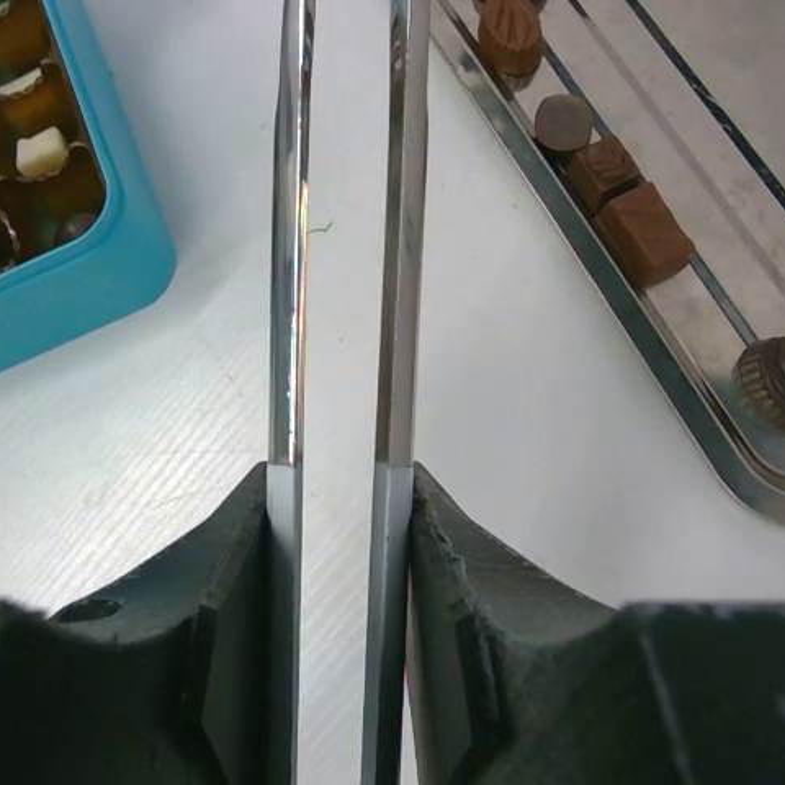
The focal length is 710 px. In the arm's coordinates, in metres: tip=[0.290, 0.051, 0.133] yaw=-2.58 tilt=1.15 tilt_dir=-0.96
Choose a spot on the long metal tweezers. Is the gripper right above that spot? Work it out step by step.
Long metal tweezers: at (409, 53)
Going straight down, the gripper lands at: (378, 522)
Offset right in the picture ≈ 0.018 m
Offset up in the picture ≈ 0.060 m
Picture right, in the arm's axes = (cos(yaw), sin(yaw)) = (cos(-2.58), sin(-2.58)) = (-0.846, -0.533)
Picture up, in the arm's axes = (-sin(yaw), cos(yaw)) = (0.533, -0.846)
Move = offset right × picture right + offset up × picture up = 0.018 × (-0.846, -0.533) + 0.060 × (0.533, -0.846) = (0.017, -0.060) m
Target = tip + move = (0.290, 0.051) + (0.017, -0.060) = (0.307, -0.009) m
Distance to move = √(0.017² + (-0.060)²) = 0.062 m
Lined up (within 0.02 m)? 0.062 ≥ 0.02, so no
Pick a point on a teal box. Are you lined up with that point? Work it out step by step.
Teal box: at (92, 278)
Going straight down, the gripper lands at: (378, 522)
Offset right in the picture ≈ -0.104 m
Offset up in the picture ≈ 0.089 m
Picture right, in the arm's axes = (cos(yaw), sin(yaw)) = (cos(-2.58), sin(-2.58)) = (-0.846, -0.533)
Picture up, in the arm's axes = (-sin(yaw), cos(yaw)) = (0.533, -0.846)
Move = offset right × picture right + offset up × picture up = -0.104 × (-0.846, -0.533) + 0.089 × (0.533, -0.846) = (0.135, -0.020) m
Target = tip + move = (0.290, 0.051) + (0.135, -0.020) = (0.425, 0.031) m
Distance to move = √(0.135² + (-0.020)²) = 0.136 m
Lined up (within 0.02 m)? 0.136 ≥ 0.02, so no
